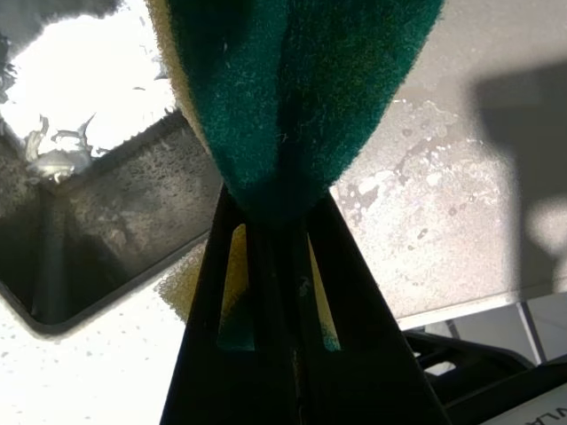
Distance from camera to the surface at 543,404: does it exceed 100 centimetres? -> No
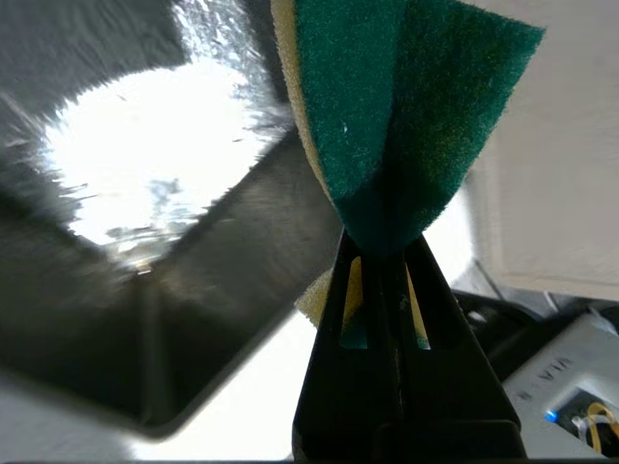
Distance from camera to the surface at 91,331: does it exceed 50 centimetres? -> No
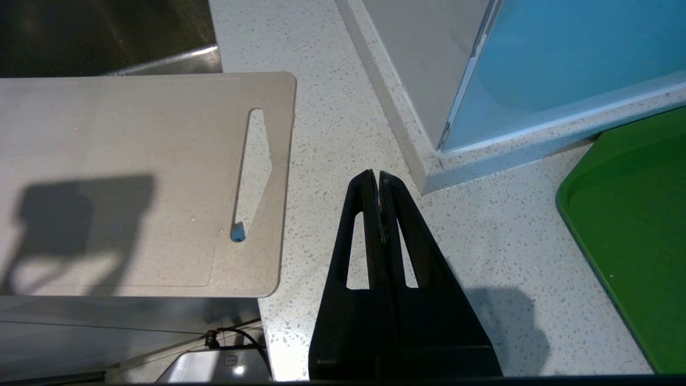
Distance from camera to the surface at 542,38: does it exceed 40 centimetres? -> No
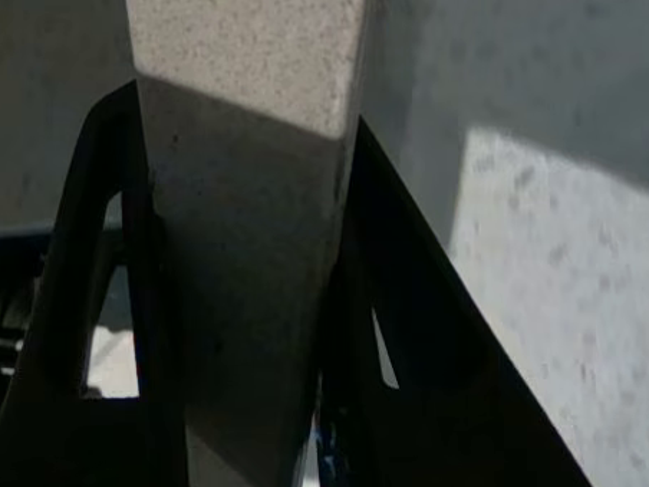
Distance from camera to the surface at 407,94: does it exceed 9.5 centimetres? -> Yes
